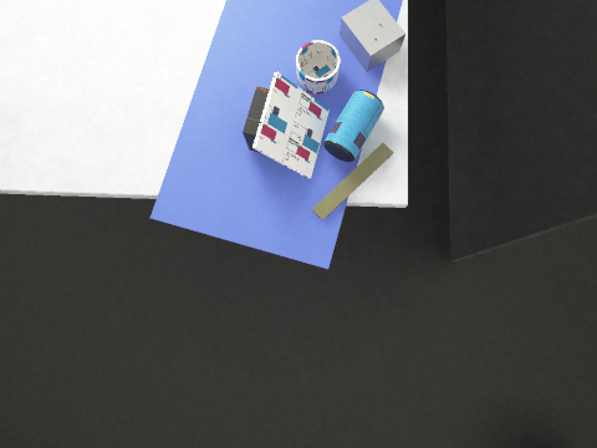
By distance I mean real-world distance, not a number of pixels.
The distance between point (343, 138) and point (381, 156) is 9.5 centimeters.
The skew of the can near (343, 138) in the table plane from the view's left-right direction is 60°.
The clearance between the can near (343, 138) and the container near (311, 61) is 4.6 centimeters.
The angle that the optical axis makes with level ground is 80°.
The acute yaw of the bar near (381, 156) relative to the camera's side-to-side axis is 44°.
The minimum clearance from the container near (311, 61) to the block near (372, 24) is 4.3 centimeters.
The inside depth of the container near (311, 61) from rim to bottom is 4.9 centimeters.
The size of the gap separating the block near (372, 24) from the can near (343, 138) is 6.5 centimeters.
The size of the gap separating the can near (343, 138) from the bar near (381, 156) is 1.5 centimeters.
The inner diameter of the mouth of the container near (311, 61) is 7.3 centimeters.
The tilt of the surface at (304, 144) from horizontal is 46°.
